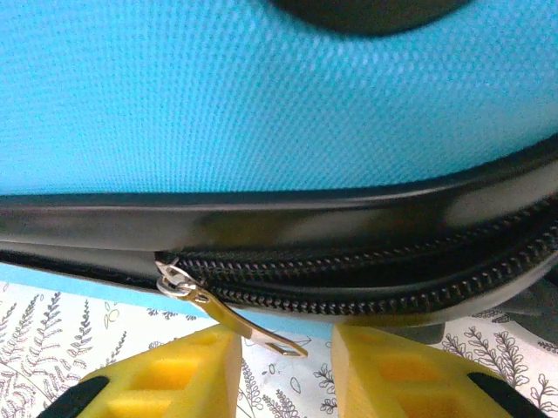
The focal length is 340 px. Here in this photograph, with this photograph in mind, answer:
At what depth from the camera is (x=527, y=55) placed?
0.042m

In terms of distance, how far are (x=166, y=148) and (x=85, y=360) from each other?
186mm

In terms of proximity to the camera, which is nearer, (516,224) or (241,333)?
(516,224)

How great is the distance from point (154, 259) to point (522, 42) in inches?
3.04

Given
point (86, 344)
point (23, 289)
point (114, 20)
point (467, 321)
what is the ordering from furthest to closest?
point (23, 289), point (86, 344), point (467, 321), point (114, 20)

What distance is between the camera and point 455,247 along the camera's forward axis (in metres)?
0.066

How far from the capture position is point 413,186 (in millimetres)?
56

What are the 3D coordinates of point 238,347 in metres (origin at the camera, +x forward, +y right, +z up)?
(0.090, -0.011, -0.037)

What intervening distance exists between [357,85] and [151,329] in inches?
7.24

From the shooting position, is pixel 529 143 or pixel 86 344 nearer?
pixel 529 143

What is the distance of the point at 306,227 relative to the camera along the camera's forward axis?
0.063 metres

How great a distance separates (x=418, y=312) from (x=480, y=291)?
0.49 inches

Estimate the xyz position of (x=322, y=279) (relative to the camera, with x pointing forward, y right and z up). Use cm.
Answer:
(7.2, 0.9, -1.5)

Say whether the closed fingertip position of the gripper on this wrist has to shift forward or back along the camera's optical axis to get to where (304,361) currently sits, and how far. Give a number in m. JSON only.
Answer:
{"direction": "forward", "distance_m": 0.060}

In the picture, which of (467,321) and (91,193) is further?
(467,321)

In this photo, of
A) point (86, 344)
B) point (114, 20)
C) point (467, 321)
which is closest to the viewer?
point (114, 20)

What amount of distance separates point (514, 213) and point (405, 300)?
26 mm

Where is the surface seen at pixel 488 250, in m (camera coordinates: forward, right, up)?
(0.066, 0.040, -0.008)

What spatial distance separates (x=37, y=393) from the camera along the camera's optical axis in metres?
0.186

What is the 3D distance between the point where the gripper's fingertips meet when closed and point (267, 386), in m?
0.074

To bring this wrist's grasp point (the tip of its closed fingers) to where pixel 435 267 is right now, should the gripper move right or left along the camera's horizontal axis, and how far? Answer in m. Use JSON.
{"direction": "right", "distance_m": 0.029}

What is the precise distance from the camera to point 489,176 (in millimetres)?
54

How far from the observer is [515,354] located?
0.131 meters

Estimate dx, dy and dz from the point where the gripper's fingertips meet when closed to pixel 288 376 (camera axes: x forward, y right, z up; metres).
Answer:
(0.058, 0.002, -0.040)

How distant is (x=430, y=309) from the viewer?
6.8cm

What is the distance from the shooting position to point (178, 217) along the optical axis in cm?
6.4

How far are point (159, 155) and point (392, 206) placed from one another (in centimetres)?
4.1
